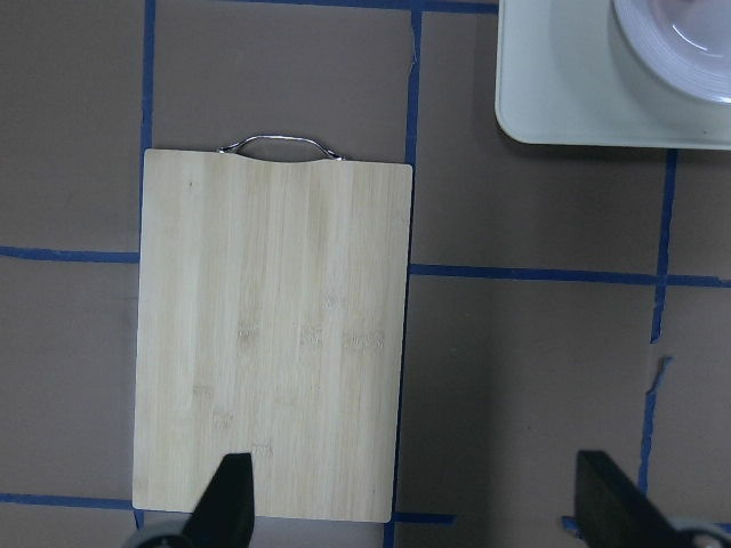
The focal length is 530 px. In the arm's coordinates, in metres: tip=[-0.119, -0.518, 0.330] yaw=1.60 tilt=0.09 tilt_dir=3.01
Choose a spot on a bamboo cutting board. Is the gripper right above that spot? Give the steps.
Bamboo cutting board: at (272, 263)
Going straight down, the gripper lands at: (380, 331)
Offset right in the picture ≈ -0.097 m
Offset up in the picture ≈ 0.065 m
Picture right, in the arm's axes = (cos(yaw), sin(yaw)) = (cos(1.60), sin(1.60)) = (-0.029, 1.000)
Picture up, in the arm's axes = (-sin(yaw), cos(yaw)) = (-1.000, -0.029)
Move = offset right · picture right + offset up · picture up = -0.097 · (-0.029, 1.000) + 0.065 · (-1.000, -0.029) = (-0.062, -0.099) m
Target = tip + move = (-0.119, -0.518) + (-0.062, -0.099) = (-0.181, -0.617) m
Length of the move = √((-0.062)² + (-0.099)²) = 0.117 m
Lined up (within 0.02 m)? 0.117 ≥ 0.02, so no
